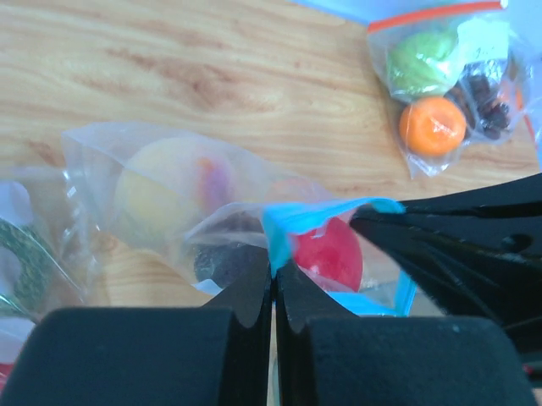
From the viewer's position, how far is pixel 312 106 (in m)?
0.419

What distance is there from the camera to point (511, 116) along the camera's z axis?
47.1cm

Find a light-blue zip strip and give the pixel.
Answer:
(298, 218)

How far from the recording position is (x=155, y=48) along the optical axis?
1.122 feet

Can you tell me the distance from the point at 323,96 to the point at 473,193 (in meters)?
0.331

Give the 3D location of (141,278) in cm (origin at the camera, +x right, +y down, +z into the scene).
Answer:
(-11.9, 6.5, 29.0)

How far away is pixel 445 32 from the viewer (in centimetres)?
40.9

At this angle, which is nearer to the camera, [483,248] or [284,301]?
[284,301]

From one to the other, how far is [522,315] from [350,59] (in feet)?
1.395

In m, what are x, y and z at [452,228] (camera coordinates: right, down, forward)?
(0.070, 0.009, 0.131)

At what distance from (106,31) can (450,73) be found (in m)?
0.404

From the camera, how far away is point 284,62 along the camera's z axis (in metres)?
0.416

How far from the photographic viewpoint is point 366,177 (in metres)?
0.435

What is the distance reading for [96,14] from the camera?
0.322 meters

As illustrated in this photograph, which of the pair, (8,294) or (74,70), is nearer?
(8,294)

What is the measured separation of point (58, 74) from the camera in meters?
0.295

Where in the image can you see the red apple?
(336, 255)

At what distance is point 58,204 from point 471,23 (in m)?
0.502
